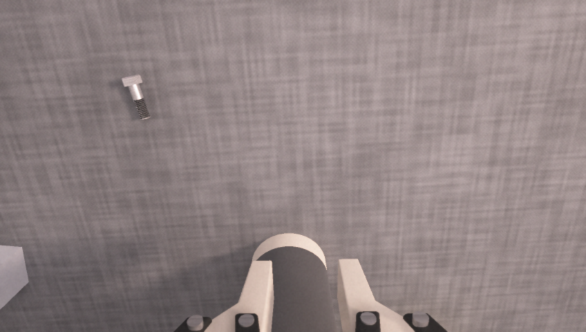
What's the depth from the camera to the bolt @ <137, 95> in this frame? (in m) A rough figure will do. It's about 0.19 m away.
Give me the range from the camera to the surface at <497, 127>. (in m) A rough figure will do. Roughly 0.21 m from the viewpoint.
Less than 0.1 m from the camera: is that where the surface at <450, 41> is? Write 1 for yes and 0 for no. 0
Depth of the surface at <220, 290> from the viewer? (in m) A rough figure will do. Approximately 0.25 m.
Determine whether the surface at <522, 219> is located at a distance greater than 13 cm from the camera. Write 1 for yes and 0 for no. 1
